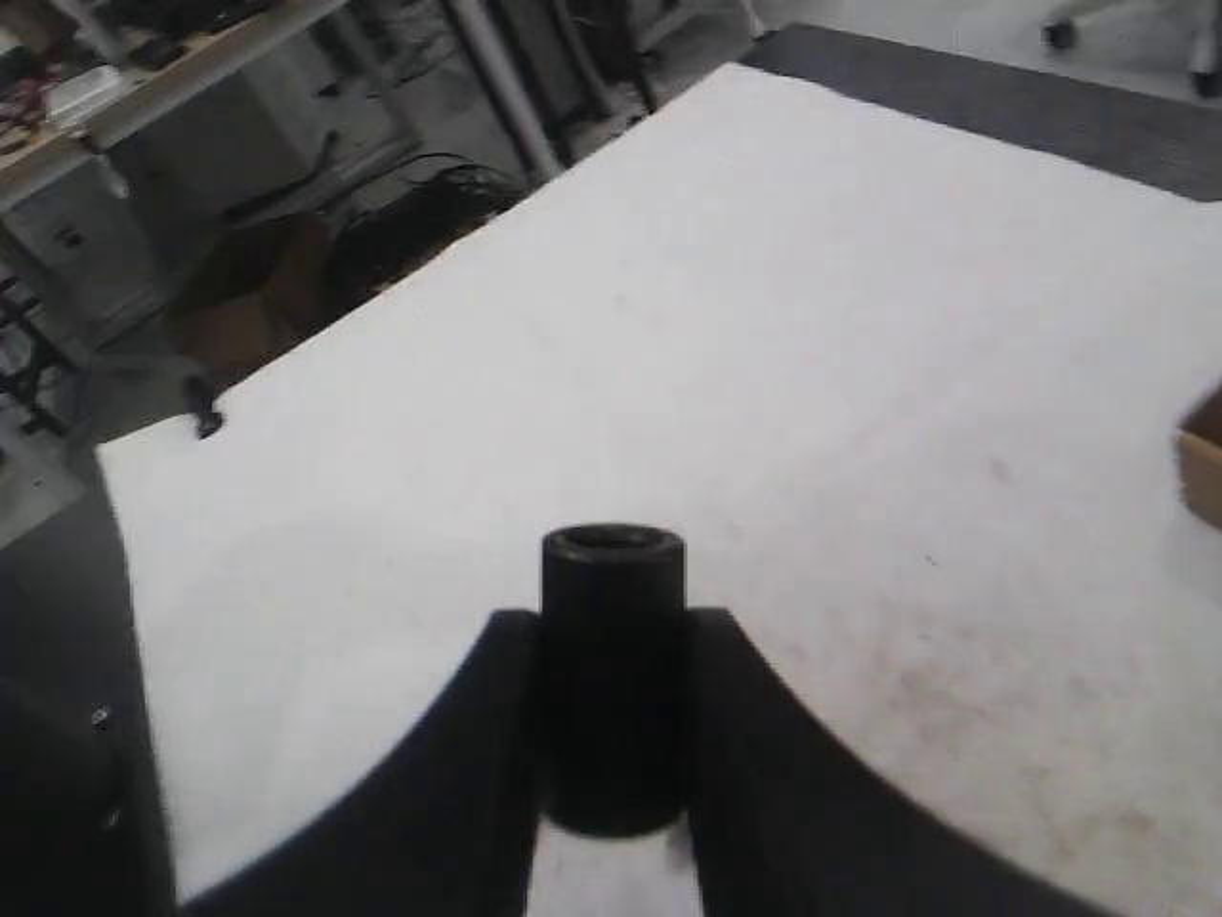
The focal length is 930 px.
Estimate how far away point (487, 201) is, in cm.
195.7
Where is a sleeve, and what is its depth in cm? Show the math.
Position in the image: (611, 575)
Edge pixels: (612, 524), (612, 837)
Span in the image = 837 − 524 = 313 px
Actual span ≈ 3.5 cm
Distance from the camera = focal length × actual span / span in the image = 930 × 3.5 / 313 = 10.4 cm
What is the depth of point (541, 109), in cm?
198.8
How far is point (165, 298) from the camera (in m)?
2.853
